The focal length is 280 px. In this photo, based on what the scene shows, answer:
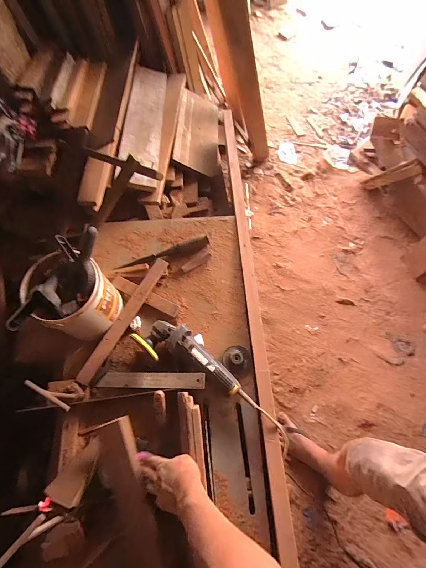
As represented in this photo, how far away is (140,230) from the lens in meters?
0.937

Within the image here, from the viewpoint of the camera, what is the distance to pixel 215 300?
32.76 inches

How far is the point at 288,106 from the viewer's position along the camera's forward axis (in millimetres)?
2261

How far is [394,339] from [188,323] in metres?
1.162

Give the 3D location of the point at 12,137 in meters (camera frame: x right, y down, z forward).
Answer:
(-0.646, -0.472, 0.902)

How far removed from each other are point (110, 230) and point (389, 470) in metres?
0.962

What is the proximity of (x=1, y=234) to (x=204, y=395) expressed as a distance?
85.5cm

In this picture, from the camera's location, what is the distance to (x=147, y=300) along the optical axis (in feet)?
2.661

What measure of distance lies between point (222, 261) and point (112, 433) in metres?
0.542

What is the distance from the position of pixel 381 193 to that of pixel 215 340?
5.246 ft

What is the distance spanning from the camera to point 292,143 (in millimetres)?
2015

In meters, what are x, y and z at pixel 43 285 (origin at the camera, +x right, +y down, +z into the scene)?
(-0.374, 0.004, 0.620)

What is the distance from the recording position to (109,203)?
37.40 inches

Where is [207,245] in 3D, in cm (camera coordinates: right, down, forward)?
(-1.8, -12.2, 89.5)

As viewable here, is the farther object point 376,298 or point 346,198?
point 346,198

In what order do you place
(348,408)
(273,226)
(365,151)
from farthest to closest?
(365,151) → (273,226) → (348,408)

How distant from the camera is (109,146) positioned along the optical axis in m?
0.891

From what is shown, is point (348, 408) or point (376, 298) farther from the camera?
point (376, 298)

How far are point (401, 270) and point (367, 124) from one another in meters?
1.324

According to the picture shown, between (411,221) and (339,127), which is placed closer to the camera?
(411,221)

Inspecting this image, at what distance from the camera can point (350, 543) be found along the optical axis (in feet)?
3.384

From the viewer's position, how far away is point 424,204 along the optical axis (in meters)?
1.691

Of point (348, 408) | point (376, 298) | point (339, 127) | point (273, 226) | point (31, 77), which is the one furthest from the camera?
point (339, 127)
